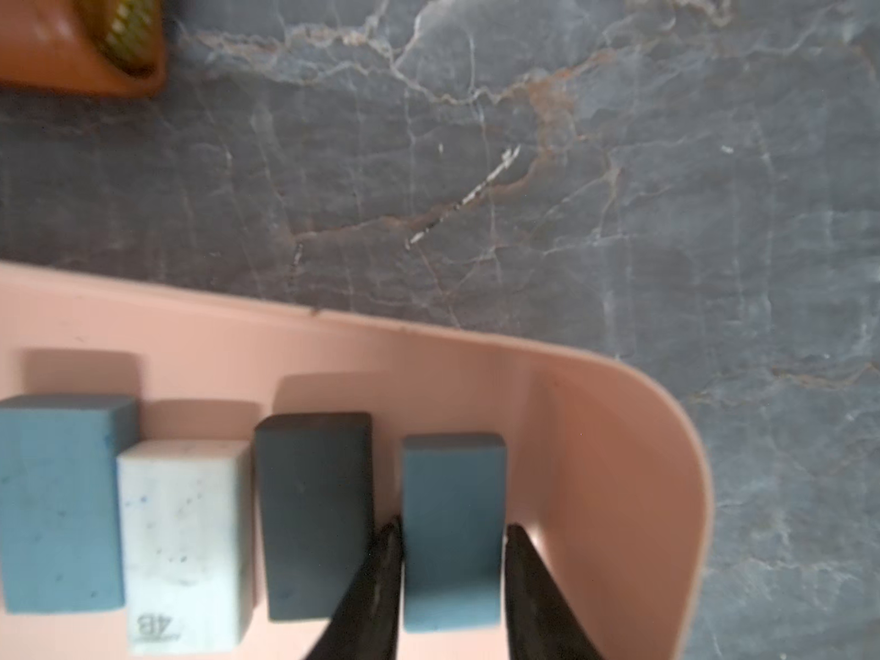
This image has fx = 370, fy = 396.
1. Planning a pinch grasp on the blue eraser located at (453,507): how wide is it, in inches? Round it. Number only.
1
2. Camera distance of the salmon-pink storage box, in inches? Round it. Number only.
4
3. How far off is the blue eraser located at (453,507) from whoever took this picture, in inches? Round it. Number only.
3
